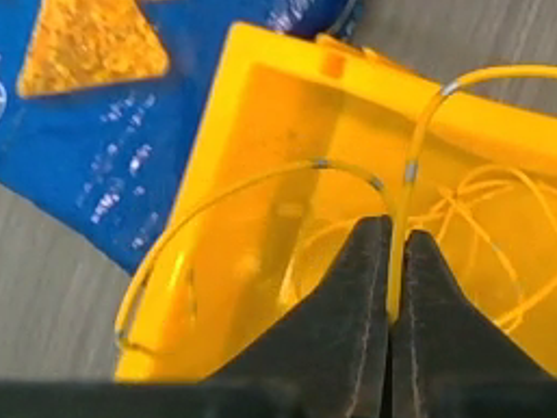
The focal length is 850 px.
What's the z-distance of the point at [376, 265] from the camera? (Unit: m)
Roughly 0.122 m.
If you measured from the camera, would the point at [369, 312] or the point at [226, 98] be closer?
The point at [369, 312].
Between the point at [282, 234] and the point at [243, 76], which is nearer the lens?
The point at [243, 76].
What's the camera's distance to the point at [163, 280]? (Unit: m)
Roughly 0.258 m.
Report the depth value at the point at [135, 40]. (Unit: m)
Roughly 0.334 m.
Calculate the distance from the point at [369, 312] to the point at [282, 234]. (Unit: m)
Roughly 0.206 m.
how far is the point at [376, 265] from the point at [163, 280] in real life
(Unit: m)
Roughly 0.145 m.
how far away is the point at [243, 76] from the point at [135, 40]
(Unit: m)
Roughly 0.101 m.
